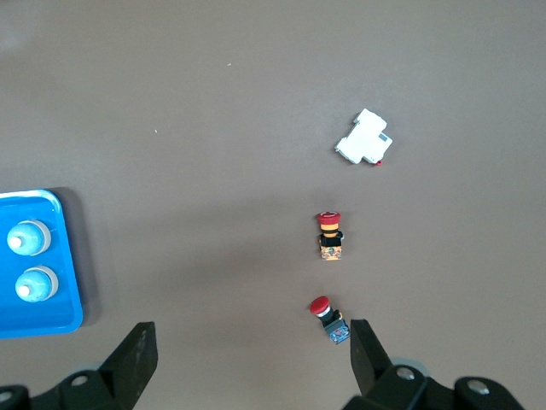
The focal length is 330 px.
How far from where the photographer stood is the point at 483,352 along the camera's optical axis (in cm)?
58.6

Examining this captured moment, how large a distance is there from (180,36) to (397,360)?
681 mm

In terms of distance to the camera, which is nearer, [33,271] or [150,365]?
[150,365]

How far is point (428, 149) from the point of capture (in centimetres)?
54.2

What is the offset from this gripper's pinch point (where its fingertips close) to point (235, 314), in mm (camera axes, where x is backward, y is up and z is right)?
(-439, -138, -61)

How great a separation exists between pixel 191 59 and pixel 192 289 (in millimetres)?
398

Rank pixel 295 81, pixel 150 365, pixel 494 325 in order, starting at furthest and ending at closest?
pixel 494 325, pixel 295 81, pixel 150 365

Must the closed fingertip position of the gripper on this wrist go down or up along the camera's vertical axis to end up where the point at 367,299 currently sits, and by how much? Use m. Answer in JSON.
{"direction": "down", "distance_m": 0.105}

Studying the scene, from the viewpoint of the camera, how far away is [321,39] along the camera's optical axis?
0.53 metres

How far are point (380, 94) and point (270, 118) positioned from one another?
182mm

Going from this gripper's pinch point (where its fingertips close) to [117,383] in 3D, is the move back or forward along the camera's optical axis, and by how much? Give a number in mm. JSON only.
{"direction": "back", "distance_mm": 50}

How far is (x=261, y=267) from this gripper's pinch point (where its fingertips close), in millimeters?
426

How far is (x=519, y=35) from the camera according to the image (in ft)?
1.67

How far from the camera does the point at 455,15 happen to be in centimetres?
51.1

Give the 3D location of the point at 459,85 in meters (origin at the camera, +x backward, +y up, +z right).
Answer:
(-0.525, 0.193, 0.296)

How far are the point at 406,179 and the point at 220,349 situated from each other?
0.45m

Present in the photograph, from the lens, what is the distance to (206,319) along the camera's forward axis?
60.8cm

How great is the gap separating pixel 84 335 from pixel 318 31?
69.2cm

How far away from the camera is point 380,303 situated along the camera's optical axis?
0.58 meters

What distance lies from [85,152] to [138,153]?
0.10 meters

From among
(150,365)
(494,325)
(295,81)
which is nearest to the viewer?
(150,365)

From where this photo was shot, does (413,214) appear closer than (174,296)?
Yes

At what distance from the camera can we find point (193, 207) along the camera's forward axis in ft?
1.90

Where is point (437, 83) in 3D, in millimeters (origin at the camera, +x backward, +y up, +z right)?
(-526, 198, 261)

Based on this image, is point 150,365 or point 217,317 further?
point 217,317

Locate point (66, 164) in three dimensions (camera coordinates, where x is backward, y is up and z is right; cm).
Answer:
(-58.1, 7.4, -37.1)

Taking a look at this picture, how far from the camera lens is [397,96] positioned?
1.749 ft
